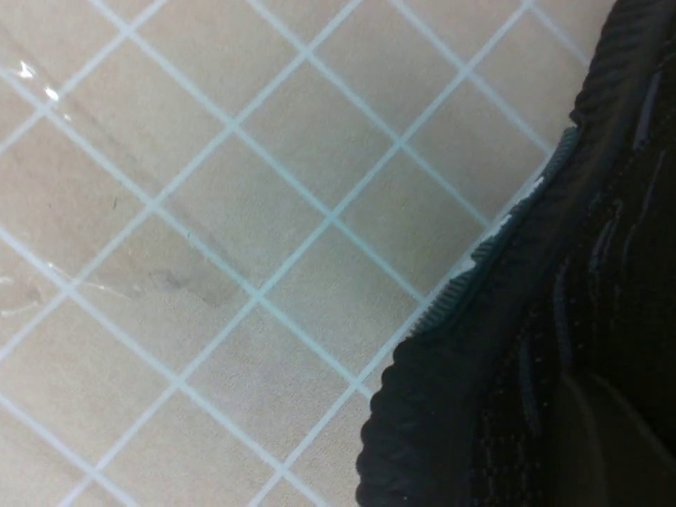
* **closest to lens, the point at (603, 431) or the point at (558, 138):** The point at (603, 431)
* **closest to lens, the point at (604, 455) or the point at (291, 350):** The point at (604, 455)
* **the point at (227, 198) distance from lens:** 22.6 cm
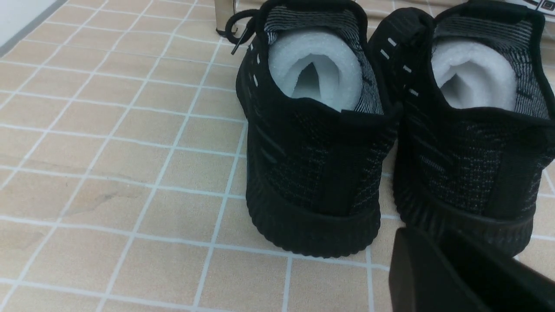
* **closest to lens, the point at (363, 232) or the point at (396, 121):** The point at (396, 121)
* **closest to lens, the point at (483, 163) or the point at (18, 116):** The point at (483, 163)
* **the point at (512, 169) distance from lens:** 21.1 cm
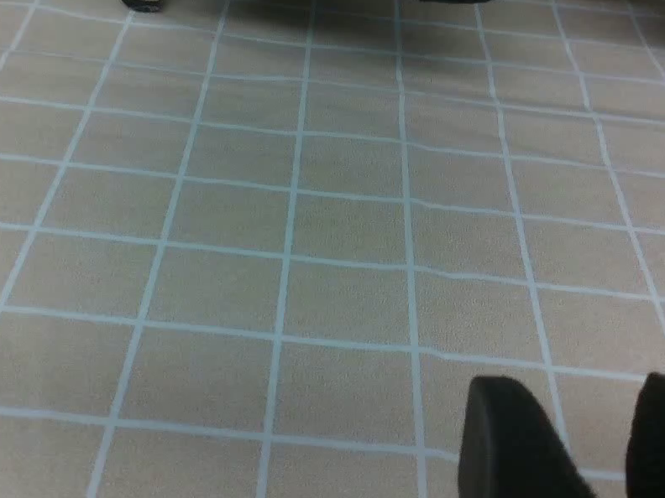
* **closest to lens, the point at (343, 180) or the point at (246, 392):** The point at (246, 392)
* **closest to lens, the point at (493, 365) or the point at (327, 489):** The point at (327, 489)
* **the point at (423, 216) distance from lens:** 31.6 cm
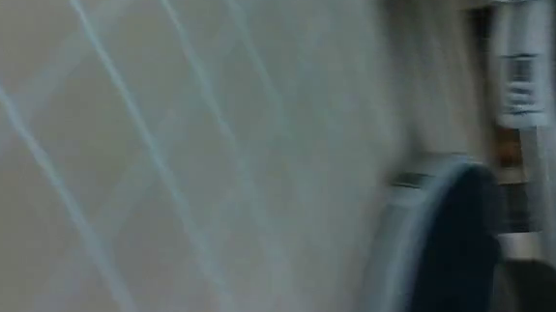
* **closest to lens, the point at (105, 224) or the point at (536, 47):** The point at (105, 224)
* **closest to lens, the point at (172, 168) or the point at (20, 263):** The point at (20, 263)
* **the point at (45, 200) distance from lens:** 22.9 cm
